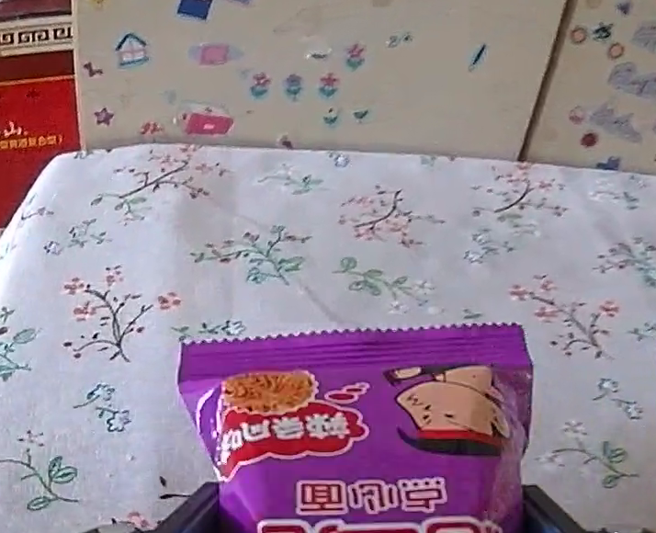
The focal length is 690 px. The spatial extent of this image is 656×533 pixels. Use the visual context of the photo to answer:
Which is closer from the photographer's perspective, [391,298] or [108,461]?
[108,461]

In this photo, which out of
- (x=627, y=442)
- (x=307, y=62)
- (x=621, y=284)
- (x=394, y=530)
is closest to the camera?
(x=394, y=530)

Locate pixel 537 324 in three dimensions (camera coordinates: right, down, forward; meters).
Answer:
(0.092, 0.025, 0.292)

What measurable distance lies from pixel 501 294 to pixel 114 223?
0.186m

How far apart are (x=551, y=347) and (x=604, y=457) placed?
0.191 ft

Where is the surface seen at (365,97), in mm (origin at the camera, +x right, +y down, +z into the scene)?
(20, -96, 381)

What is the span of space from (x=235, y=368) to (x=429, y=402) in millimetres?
44

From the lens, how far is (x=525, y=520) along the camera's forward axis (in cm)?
12.1

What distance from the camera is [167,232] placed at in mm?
315

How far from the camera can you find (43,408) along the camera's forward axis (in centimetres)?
22.8

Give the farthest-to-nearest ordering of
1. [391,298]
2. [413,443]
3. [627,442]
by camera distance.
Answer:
[391,298], [627,442], [413,443]

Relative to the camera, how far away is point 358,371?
15.0 cm

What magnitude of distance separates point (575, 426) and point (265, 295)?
0.450 feet

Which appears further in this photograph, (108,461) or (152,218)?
(152,218)

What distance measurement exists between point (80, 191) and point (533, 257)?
235mm

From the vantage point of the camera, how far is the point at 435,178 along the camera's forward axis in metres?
0.387

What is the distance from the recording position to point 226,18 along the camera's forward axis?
0.343 m

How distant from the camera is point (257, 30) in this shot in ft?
1.144

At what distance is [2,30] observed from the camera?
496 millimetres

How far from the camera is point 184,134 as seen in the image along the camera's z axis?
0.385 m

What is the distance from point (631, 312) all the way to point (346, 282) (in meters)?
0.138

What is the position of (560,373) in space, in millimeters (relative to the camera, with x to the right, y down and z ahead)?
(96, 43, 269)

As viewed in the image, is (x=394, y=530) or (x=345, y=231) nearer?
(x=394, y=530)
